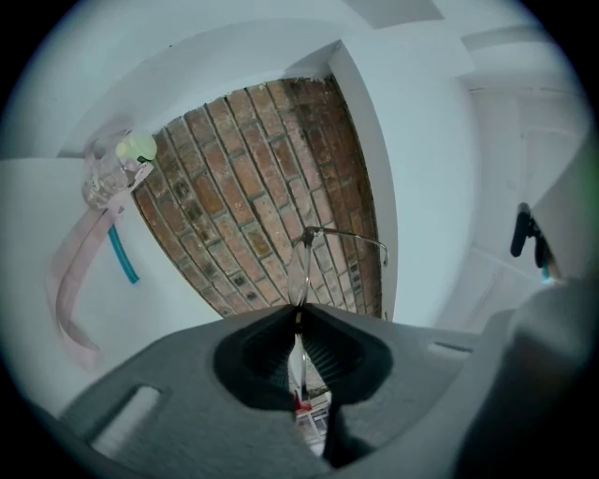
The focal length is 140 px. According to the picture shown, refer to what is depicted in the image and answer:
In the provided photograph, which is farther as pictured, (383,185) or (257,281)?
(257,281)

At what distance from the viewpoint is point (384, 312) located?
77.3 centimetres

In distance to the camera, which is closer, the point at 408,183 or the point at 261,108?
the point at 261,108

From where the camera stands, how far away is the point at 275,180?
0.373 metres

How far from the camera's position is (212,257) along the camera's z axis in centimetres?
37.4

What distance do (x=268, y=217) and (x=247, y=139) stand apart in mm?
221

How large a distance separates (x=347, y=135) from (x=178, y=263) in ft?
2.192

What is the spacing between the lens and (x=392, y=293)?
58.2 centimetres

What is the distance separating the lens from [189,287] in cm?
36.2

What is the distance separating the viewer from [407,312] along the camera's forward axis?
25.78 inches

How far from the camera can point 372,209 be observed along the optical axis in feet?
1.716

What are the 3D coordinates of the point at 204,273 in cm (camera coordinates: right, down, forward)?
(-29.3, 11.1, 37.7)

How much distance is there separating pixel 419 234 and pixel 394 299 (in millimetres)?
355

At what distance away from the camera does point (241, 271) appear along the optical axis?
0.418 metres

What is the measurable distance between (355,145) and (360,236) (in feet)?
1.113

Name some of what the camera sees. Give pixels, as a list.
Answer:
- glasses (304, 257)

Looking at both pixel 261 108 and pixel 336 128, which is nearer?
pixel 261 108

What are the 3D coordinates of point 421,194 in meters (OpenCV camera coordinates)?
(0.398, -0.142, 0.368)
